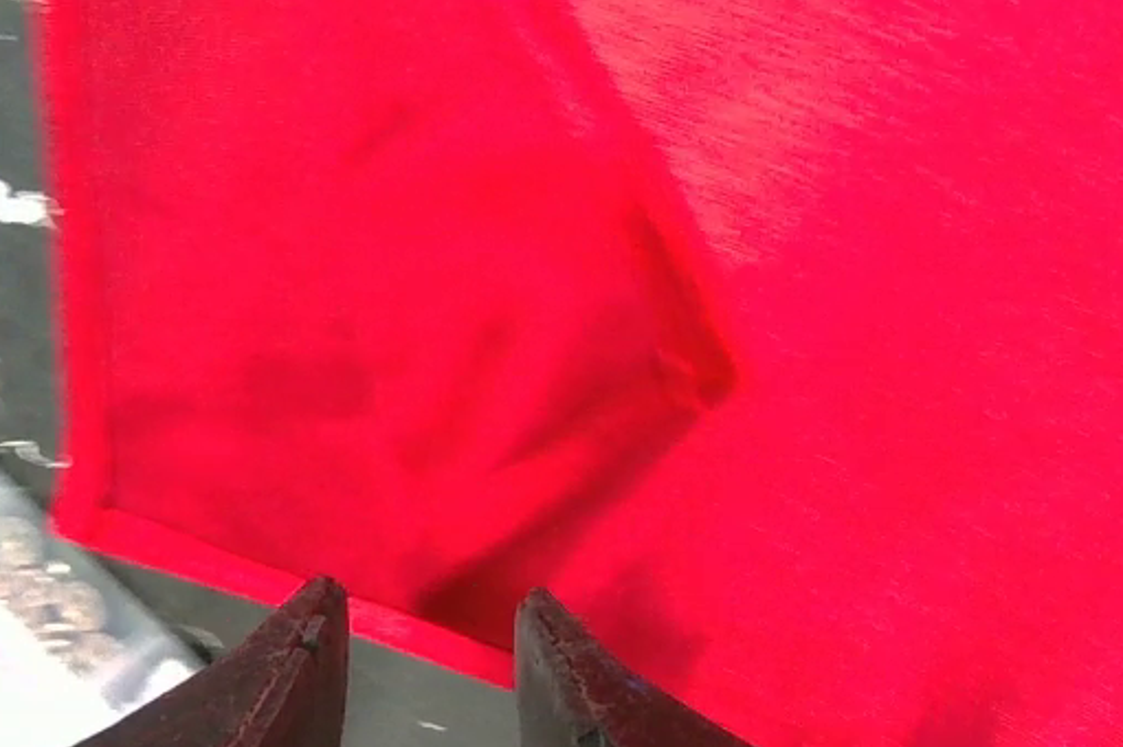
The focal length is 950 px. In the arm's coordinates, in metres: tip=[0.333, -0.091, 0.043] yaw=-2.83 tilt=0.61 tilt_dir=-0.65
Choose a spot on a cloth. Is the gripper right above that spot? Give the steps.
Cloth: at (779, 299)
Going straight down, the gripper lands at: (493, 525)
Error right in the image ~ 0.045 m
Error up in the image ~ 0.045 m
Image right, in the arm's axes = (cos(yaw), sin(yaw)) = (cos(-2.83), sin(-2.83)) = (-0.952, -0.307)
Image up, in the arm's axes = (-sin(yaw), cos(yaw)) = (0.307, -0.952)
Move = error right * image right + error up * image up = 0.045 * (-0.952, -0.307) + 0.045 * (0.307, -0.952) = (-0.029, -0.057) m
Target = tip + move = (0.333, -0.091) + (-0.029, -0.057) = (0.304, -0.148) m
Length of the move = sqrt((-0.029)**2 + (-0.057)**2) = 0.064 m
Lined up (within 0.02 m)? 0.064 >= 0.02, so no
